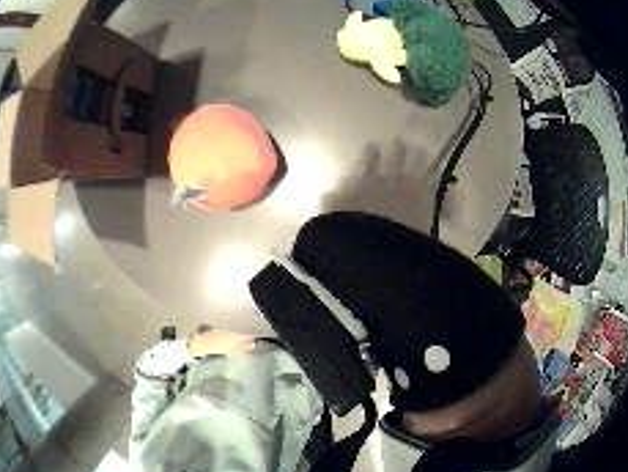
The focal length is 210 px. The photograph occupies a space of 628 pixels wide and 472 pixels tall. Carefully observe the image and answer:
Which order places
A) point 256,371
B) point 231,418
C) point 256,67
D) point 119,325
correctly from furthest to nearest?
point 119,325, point 256,371, point 231,418, point 256,67

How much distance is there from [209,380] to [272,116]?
0.61 meters

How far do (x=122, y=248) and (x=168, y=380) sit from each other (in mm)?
413

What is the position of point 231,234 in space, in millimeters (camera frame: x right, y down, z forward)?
(-119, -3, 297)

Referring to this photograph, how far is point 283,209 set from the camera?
284mm

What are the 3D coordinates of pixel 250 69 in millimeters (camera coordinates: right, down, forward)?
(-82, -238, 248)

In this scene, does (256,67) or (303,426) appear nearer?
(256,67)

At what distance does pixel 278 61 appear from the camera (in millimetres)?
245

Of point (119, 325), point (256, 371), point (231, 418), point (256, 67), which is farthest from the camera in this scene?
point (119, 325)

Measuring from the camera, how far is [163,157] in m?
0.28

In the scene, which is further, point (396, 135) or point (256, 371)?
point (256, 371)

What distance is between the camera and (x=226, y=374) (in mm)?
459

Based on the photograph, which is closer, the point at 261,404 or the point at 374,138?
the point at 374,138

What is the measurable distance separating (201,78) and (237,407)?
2.116 ft

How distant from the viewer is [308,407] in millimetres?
463

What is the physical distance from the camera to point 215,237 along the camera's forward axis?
29.9 centimetres

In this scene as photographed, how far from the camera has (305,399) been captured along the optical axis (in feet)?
1.55

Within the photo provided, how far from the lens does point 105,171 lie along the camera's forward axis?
7.78 inches

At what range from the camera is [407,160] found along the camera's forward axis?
0.862ft

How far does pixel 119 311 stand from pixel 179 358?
5.447 feet

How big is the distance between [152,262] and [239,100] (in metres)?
0.31

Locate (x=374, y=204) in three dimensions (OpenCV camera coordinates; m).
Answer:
(0.080, -0.042, 0.277)

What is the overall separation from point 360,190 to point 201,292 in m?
0.30
